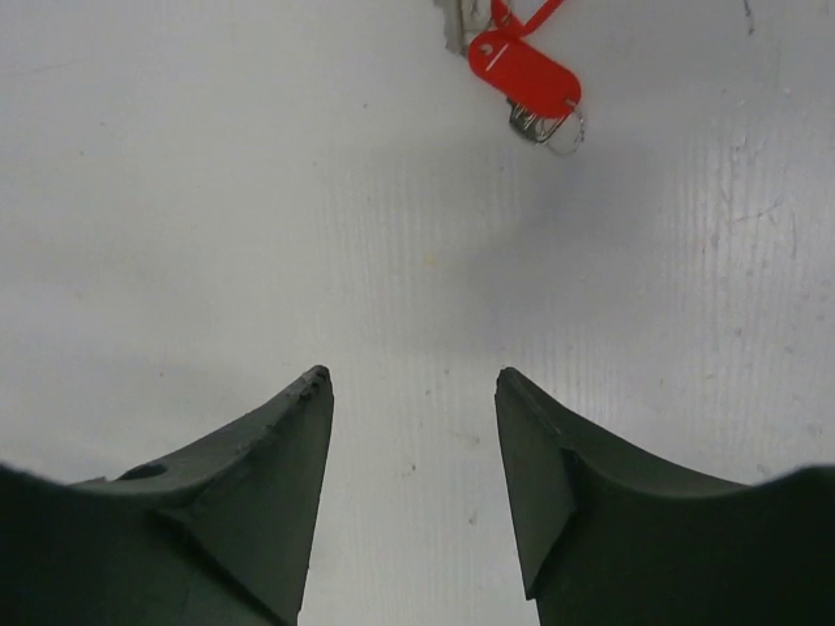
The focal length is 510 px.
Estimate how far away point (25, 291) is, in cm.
36.7
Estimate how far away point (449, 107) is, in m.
0.22
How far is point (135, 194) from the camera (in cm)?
30.0
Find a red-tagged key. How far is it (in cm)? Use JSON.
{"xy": [535, 81], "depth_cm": 19.7}
